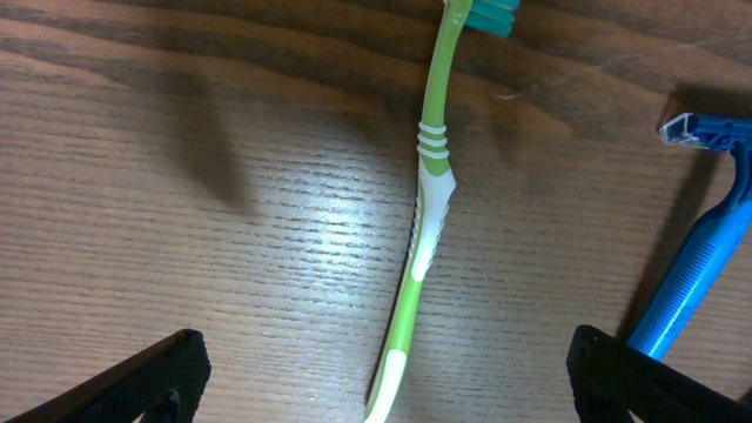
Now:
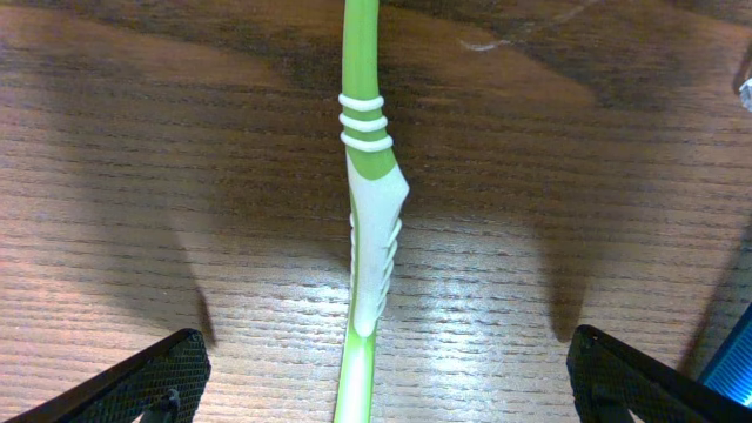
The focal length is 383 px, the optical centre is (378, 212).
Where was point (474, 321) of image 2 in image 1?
[486, 277]
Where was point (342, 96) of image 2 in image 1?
[421, 124]
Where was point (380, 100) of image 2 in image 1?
[444, 127]
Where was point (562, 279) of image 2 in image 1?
[548, 248]
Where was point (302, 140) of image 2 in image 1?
[386, 149]
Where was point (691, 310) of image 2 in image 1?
[632, 275]
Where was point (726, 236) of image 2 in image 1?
[654, 224]
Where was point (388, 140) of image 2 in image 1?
[446, 152]
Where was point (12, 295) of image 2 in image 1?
[164, 249]
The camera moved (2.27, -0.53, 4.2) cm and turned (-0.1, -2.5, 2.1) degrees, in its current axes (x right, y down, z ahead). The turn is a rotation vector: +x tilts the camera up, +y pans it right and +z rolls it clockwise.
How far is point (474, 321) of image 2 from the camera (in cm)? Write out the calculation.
Same point in image 1: (486, 277)
Lens distortion: small
Without the rotation = (486, 277) rotated by (0.1, 2.5, -2.1) degrees = (507, 273)
Parallax in y = 273 - 321 = -48 px
Pixels from centre = 273 - 212 = 61 px
Depth = (focal length * move down - pixels from centre * move ahead) / parallax = (383 * (-0.53) - 61 * 4.2) / (-48) = (-202.99 - 256.2) / (-48) = -459.19 / (-48) = 9.6 cm
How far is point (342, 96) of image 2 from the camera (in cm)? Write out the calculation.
Same point in image 1: (421, 124)
Lens distortion: small
Without the rotation = (421, 124) rotated by (0.1, 2.5, -2.1) degrees = (435, 121)
Parallax in x = 435 - 342 = 93 px
Pixels from centre = 435 - 378 = 57 px
Depth = (focal length * move right - pixels from centre * move ahead) / parallax = (383 * 2.27 - 57 * 4.2) / 93 = (869.41 - 239.4) / 93 = 630.01 / 93 = 6.8 cm
